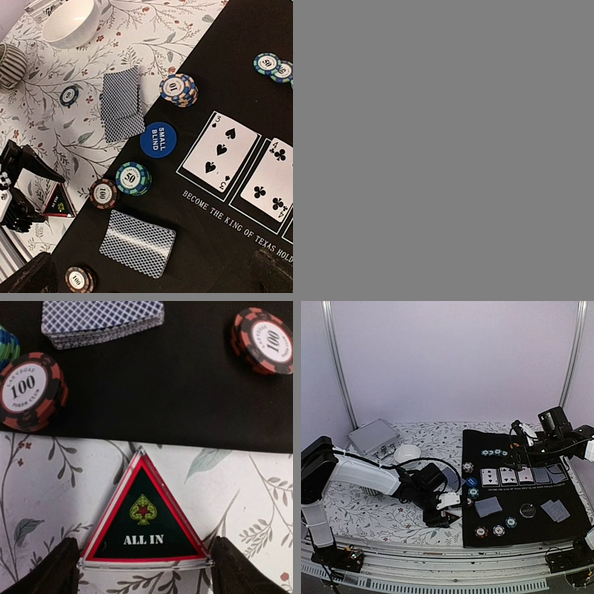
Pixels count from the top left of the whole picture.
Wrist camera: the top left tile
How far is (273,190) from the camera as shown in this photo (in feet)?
0.80

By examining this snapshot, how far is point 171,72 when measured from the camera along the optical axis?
1.114 feet

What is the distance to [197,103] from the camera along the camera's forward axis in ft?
1.01

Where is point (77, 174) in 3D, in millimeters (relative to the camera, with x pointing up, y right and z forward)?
(-42, -104, 342)

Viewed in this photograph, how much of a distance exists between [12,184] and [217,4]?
0.43m

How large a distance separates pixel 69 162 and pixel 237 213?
253 millimetres

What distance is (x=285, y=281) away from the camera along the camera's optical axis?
0.212 ft

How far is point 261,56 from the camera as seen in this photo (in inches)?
11.55

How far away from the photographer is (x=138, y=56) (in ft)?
1.21

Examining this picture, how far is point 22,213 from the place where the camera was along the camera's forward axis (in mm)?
220

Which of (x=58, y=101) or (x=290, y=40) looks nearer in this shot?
(x=290, y=40)

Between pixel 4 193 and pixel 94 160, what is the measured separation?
0.481 ft

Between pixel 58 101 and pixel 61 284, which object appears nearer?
pixel 61 284

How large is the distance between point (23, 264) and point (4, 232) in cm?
7.5

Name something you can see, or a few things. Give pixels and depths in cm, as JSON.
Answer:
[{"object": "white bowl", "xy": [70, 20], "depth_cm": 41.4}, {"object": "blue small-blind button", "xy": [159, 138], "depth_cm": 30.7}, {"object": "deck", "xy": [138, 242], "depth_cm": 27.1}, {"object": "striped mug", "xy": [4, 65], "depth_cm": 39.7}]

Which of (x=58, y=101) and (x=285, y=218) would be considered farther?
(x=58, y=101)

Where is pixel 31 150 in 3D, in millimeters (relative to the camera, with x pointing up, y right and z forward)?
(-6, -164, 308)

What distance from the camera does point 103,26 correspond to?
426 millimetres
